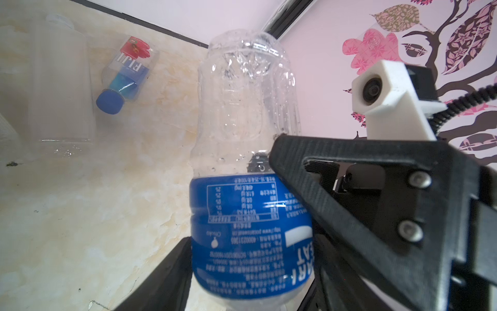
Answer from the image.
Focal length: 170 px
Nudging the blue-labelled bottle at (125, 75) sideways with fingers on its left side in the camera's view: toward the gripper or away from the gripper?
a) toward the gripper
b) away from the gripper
a) toward the gripper
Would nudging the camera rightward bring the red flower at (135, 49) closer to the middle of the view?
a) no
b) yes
a) no
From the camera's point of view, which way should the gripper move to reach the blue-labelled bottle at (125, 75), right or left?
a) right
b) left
b) left
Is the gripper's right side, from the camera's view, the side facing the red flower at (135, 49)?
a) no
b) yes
a) no
